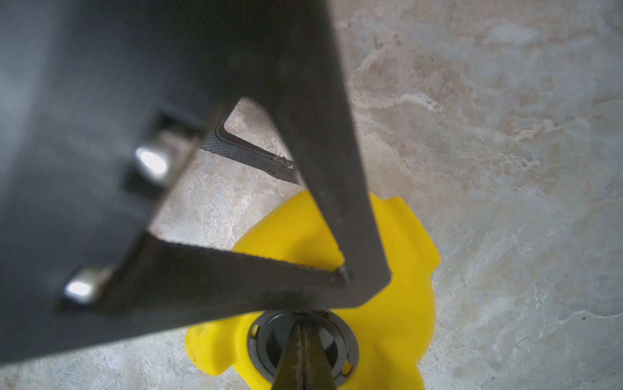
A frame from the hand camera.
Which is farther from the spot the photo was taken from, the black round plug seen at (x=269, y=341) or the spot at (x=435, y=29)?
spot at (x=435, y=29)

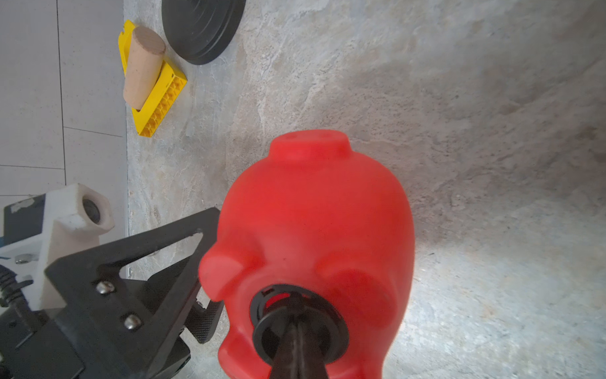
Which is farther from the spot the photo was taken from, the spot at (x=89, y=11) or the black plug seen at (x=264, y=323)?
spot at (x=89, y=11)

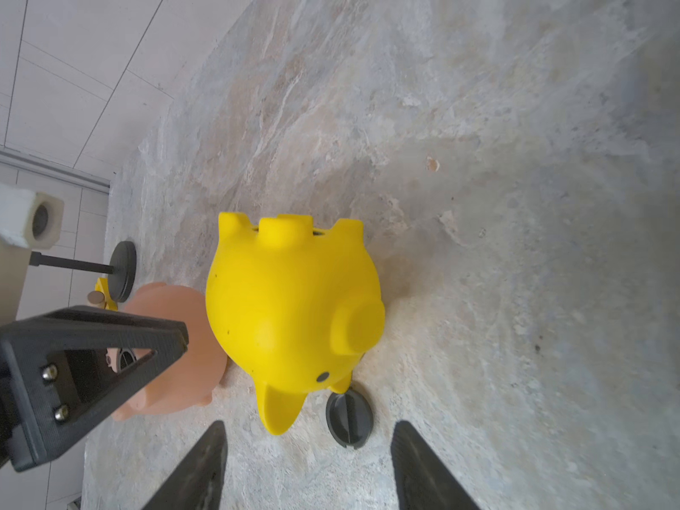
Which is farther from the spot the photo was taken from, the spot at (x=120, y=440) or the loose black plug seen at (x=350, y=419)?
spot at (x=120, y=440)

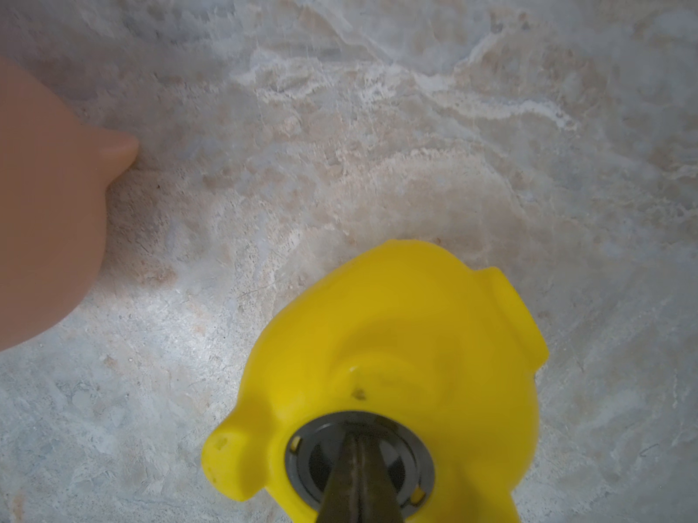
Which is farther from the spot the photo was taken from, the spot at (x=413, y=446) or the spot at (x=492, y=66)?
spot at (x=492, y=66)

